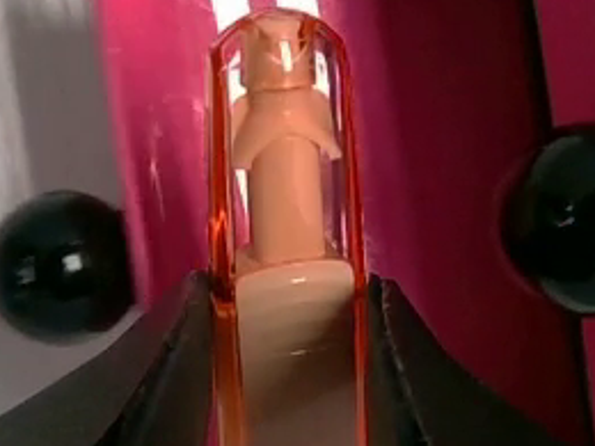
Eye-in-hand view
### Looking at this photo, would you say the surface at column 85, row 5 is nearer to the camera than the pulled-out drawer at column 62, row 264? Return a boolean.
false

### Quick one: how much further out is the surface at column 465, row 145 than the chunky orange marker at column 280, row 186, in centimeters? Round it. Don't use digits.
seven centimetres

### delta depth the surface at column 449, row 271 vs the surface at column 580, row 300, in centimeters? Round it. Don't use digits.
eight centimetres

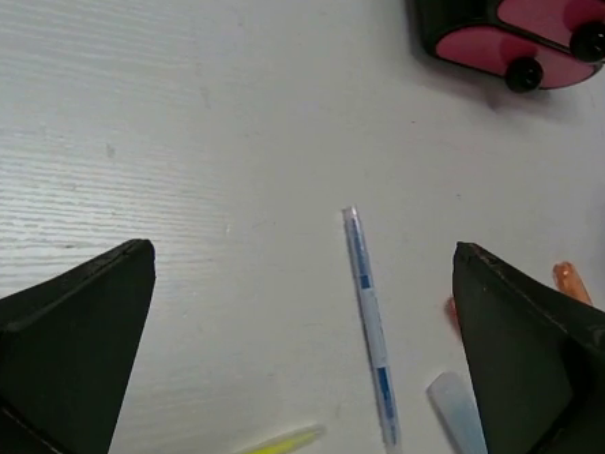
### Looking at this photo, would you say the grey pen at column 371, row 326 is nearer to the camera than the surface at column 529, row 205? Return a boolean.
true

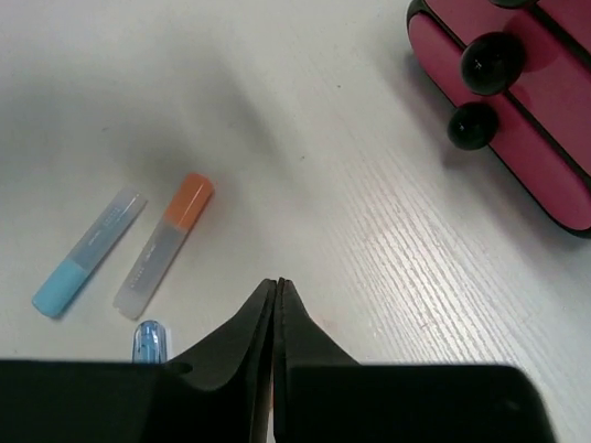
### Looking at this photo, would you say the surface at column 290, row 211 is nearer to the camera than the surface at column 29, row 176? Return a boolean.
true

